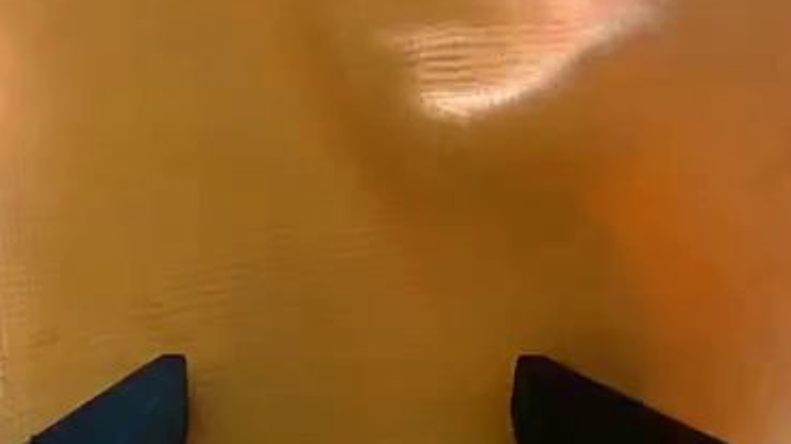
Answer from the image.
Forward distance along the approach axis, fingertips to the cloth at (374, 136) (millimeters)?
36
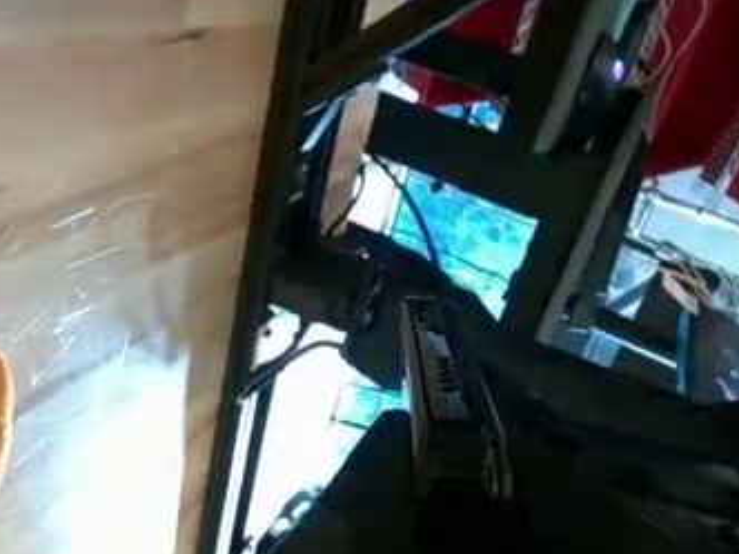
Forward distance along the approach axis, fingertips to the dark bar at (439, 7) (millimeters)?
335
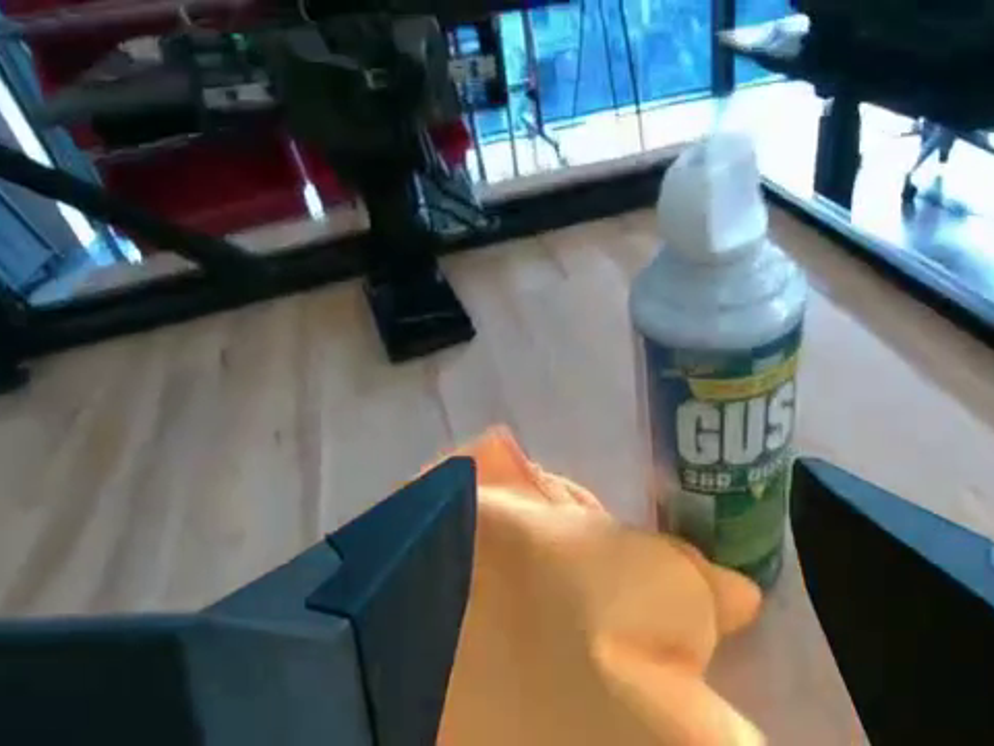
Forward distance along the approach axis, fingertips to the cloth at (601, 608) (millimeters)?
109
